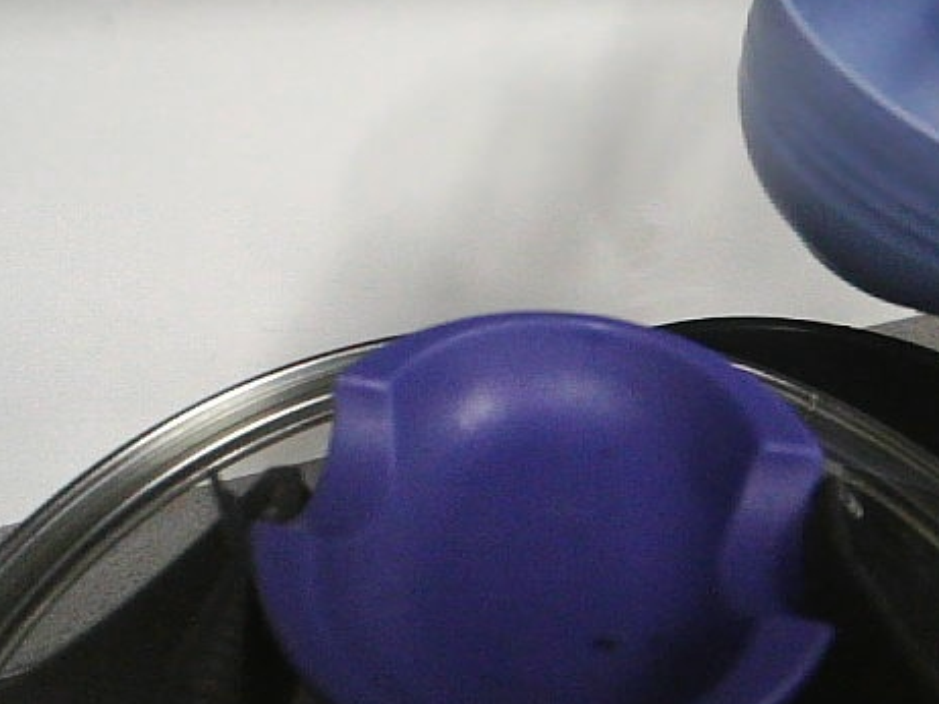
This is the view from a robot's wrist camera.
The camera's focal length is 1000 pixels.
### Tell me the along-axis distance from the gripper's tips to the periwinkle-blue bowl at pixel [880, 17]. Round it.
I'd say 24 cm.

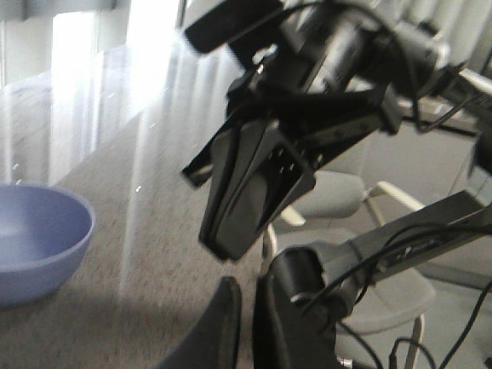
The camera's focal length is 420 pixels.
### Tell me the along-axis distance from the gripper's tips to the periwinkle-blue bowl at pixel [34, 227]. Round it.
I'd say 32 cm.

